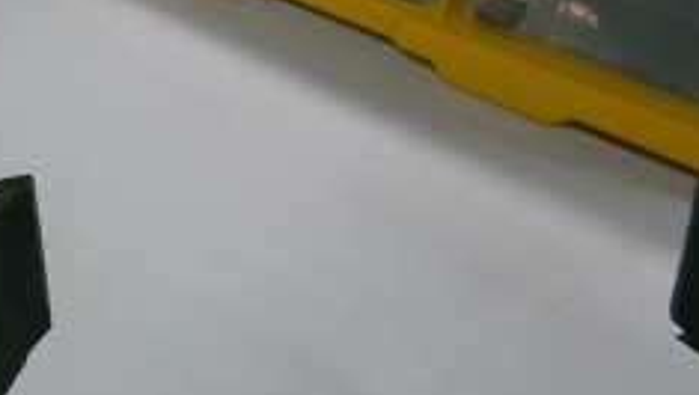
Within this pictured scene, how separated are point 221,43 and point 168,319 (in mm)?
156

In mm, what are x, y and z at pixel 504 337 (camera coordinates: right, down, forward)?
(45, 41, 196)

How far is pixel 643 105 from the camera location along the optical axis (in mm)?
238

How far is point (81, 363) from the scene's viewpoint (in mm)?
184

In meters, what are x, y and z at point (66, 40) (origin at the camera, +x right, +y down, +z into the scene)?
(-0.139, -0.077, 0.304)

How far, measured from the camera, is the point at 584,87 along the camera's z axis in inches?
9.66

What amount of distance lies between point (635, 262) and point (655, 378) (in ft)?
0.137

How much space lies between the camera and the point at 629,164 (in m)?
0.252

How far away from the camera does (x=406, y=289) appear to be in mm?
207

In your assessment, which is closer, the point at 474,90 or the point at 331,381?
the point at 331,381

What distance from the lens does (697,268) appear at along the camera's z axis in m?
0.093

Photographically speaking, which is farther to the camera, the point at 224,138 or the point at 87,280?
the point at 224,138

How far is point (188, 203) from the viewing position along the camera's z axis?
0.229 m

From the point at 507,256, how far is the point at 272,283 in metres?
0.077

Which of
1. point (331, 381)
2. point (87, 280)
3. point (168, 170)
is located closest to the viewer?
point (331, 381)

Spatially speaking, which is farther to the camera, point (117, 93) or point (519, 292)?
point (117, 93)

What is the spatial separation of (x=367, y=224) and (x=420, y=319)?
0.134ft

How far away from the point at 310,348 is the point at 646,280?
0.109m

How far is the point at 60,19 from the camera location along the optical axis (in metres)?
0.317

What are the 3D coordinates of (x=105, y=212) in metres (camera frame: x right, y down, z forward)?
(-0.087, 0.005, 0.226)

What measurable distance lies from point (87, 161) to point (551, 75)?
181mm

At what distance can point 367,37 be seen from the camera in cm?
31.0

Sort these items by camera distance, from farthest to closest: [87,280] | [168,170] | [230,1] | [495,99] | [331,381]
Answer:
[230,1] → [495,99] → [168,170] → [87,280] → [331,381]
